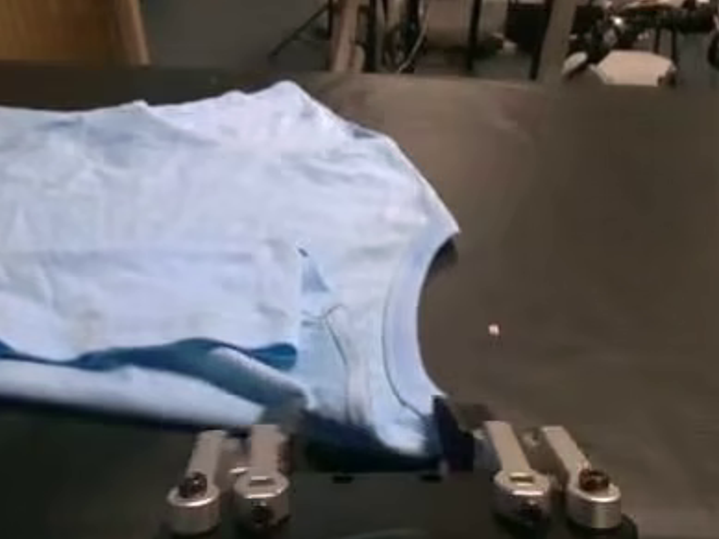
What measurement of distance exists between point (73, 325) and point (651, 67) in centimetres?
279.2

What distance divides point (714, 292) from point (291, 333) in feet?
0.767

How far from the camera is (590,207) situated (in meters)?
0.407

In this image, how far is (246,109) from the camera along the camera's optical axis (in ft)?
1.665

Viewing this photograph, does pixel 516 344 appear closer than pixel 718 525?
No

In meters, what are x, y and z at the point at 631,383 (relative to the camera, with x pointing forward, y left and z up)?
(0.276, -0.122, -0.051)

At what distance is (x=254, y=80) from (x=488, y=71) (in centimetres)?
292.6

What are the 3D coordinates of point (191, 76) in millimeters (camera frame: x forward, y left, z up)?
(582, 163, 186)

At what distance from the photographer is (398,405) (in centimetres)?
25.6

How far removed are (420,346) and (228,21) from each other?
3.992m

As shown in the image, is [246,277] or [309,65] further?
[309,65]

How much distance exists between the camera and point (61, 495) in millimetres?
216

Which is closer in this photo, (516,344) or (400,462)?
(400,462)

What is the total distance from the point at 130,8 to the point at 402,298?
4.695ft

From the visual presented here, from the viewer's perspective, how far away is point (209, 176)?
0.409m

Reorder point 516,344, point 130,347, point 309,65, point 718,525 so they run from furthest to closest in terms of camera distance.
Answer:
point 309,65
point 516,344
point 130,347
point 718,525

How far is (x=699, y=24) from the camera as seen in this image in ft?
4.092

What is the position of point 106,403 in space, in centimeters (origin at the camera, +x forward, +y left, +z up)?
(24.4, 10.3, -5.5)

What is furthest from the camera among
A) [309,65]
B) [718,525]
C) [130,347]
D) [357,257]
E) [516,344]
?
[309,65]

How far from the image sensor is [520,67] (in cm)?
330.2

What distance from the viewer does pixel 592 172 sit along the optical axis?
17.64 inches

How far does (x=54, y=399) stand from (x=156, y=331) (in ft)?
0.170

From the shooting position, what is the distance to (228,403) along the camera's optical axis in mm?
261
